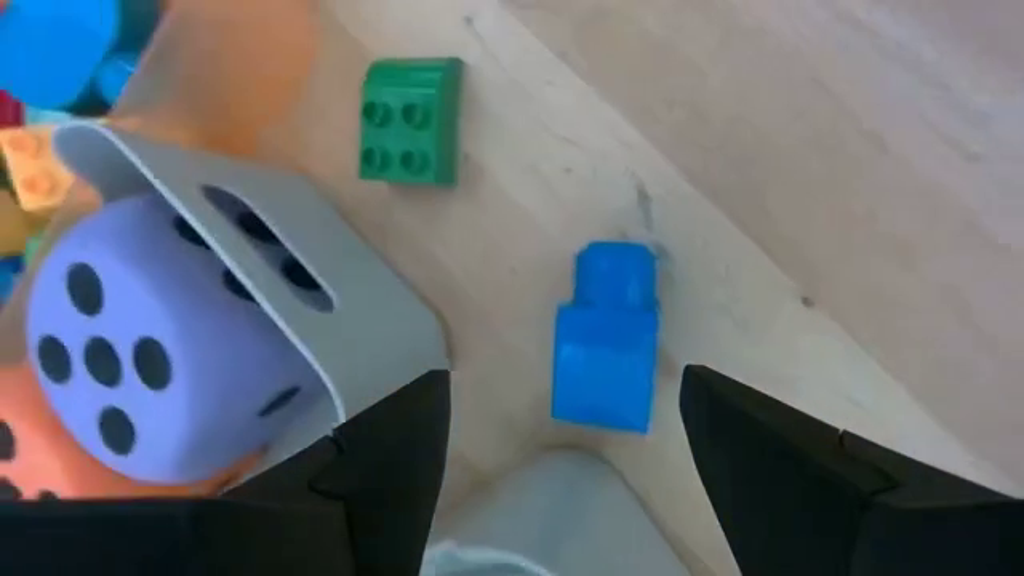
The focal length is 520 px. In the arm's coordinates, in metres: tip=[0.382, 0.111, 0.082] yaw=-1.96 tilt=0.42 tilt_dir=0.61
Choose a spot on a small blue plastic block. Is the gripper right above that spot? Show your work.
Small blue plastic block: pixel (605, 325)
Spot straight below the gripper: (610, 336)
Error right in the picture: about -0.002 m
Error up in the picture: about 0.002 m
Picture right, in the arm's axes = (cos(yaw), sin(yaw)) = (cos(-1.96), sin(-1.96)) = (-0.379, -0.925)
Picture up, in the arm's axes = (-sin(yaw), cos(yaw)) = (0.925, -0.379)
Move = error right * picture right + error up * picture up = -0.002 * (-0.379, -0.925) + 0.002 * (0.925, -0.379) = (0.003, 0.001) m
New position = tip + move = (0.382, 0.111) + (0.003, 0.001) = (0.385, 0.112) m
Distance to move = sqrt(0.003^2 + 0.001^2) = 0.003 m
Lined up (within 0.02 m)? 0.003 < 0.02, so yes
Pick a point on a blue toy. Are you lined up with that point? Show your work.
Blue toy: pixel (72, 40)
Spot straight below the gripper: (610, 336)
Error right in the picture: about -0.215 m
Error up in the picture: about 0.108 m
Picture right, in the arm's axes = (cos(yaw), sin(yaw)) = (cos(-1.96), sin(-1.96)) = (-0.379, -0.925)
Picture up, in the arm's axes = (-sin(yaw), cos(yaw)) = (0.925, -0.379)
Move = error right * picture right + error up * picture up = -0.215 * (-0.379, -0.925) + 0.108 * (0.925, -0.379) = (0.181, 0.158) m
New position = tip + move = (0.382, 0.111) + (0.181, 0.158) = (0.563, 0.269) m
Distance to move = sqrt(0.181^2 + 0.158^2) = 0.240 m
Lined up (within 0.02 m)? 0.240 >= 0.02, so no
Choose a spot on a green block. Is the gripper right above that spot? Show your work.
Green block: pixel (410, 87)
Spot straight below the gripper: (610, 336)
Error right in the picture: about -0.074 m
Error up in the picture: about 0.082 m
Picture right, in the arm's axes = (cos(yaw), sin(yaw)) = (cos(-1.96), sin(-1.96)) = (-0.379, -0.925)
Picture up, in the arm's axes = (-sin(yaw), cos(yaw)) = (0.925, -0.379)
Move = error right * picture right + error up * picture up = -0.074 * (-0.379, -0.925) + 0.082 * (0.925, -0.379) = (0.104, 0.037) m
New position = tip + move = (0.382, 0.111) + (0.104, 0.037) = (0.486, 0.148) m
Distance to move = sqrt(0.104^2 + 0.037^2) = 0.110 m
Lined up (within 0.02 m)? 0.110 >= 0.02, so no
